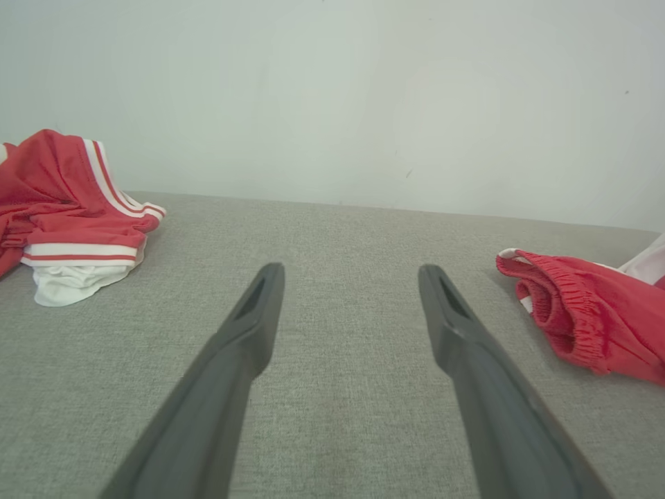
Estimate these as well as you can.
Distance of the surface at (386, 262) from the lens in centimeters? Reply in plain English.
Roughly 32.2 cm from the viewpoint.
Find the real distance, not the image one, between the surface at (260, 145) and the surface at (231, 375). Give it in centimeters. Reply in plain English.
Looks like 55.9 cm.
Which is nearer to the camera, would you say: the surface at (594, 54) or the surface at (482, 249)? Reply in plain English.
The surface at (482, 249) is closer.
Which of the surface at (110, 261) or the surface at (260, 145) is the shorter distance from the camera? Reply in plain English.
The surface at (110, 261).
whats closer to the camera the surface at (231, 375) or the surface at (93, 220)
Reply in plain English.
The surface at (231, 375).
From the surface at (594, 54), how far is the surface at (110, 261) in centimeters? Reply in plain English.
About 76.1 cm.
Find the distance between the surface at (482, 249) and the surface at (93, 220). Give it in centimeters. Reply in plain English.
They're about 37.4 cm apart.
